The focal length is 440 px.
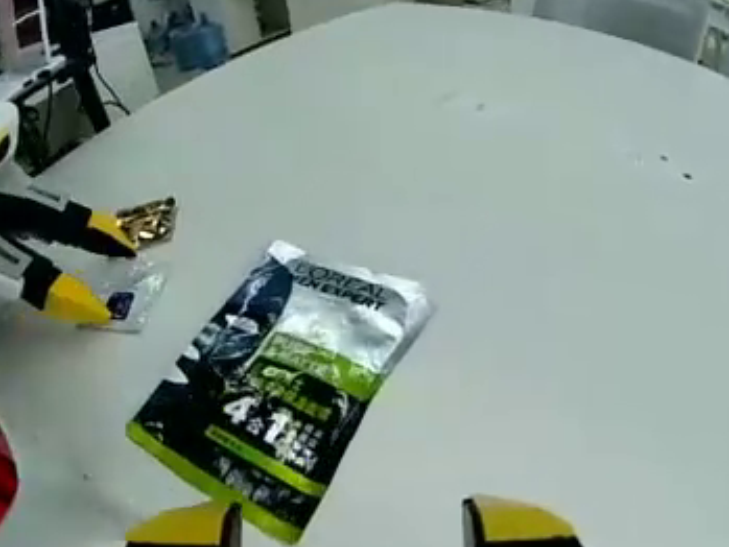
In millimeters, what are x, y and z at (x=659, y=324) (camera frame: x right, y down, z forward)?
(174, 27, 217)

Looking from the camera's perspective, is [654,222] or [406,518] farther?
[654,222]

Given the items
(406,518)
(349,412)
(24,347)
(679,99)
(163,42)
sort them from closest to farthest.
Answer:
(406,518) → (349,412) → (24,347) → (679,99) → (163,42)

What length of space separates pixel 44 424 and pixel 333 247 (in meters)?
0.223

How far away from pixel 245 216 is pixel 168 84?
3299 mm

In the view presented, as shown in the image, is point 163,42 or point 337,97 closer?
point 337,97

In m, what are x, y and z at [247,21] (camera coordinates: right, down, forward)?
(-0.974, -2.166, 3.220)

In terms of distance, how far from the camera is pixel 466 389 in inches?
8.07

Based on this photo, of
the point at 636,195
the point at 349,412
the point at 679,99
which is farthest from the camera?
the point at 679,99

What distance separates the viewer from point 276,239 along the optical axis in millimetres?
303

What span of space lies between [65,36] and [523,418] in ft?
2.363

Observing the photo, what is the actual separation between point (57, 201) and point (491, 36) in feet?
2.271

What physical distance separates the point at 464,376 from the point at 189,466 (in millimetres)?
143

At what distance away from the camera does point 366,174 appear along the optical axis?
1.158 ft

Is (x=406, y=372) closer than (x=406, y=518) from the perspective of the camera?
No

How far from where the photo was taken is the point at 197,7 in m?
3.047

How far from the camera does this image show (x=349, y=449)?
188 mm

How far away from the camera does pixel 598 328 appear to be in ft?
0.724

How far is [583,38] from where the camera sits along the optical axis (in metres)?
0.669

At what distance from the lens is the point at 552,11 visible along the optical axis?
0.862 metres

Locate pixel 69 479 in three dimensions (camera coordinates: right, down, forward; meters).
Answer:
(-0.161, 0.109, 0.181)

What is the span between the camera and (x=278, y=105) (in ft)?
1.603

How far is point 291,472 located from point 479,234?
190 millimetres
